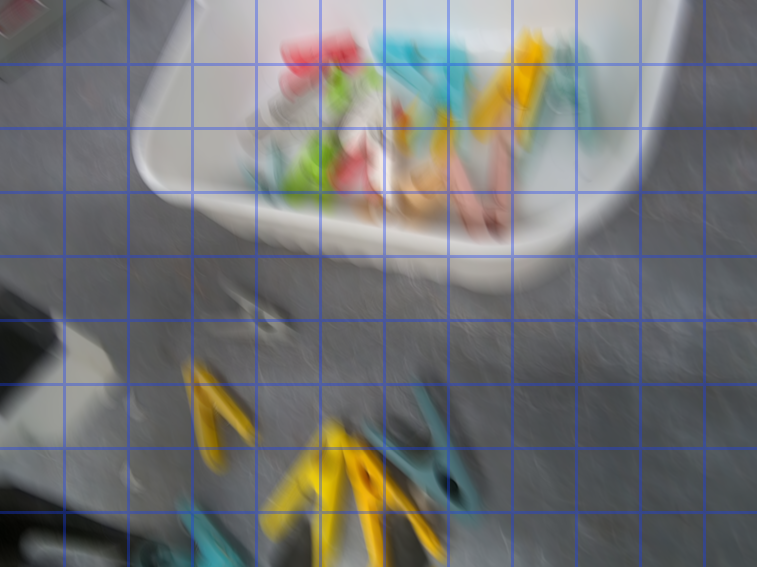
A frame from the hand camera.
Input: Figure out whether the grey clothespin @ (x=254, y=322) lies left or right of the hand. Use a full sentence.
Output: Aligning the TCP with the grey clothespin @ (x=254, y=322) requires a shift to the left.
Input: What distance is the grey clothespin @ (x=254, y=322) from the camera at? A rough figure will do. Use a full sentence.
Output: Seen from the camera, the grey clothespin @ (x=254, y=322) lies at a depth of 22cm.
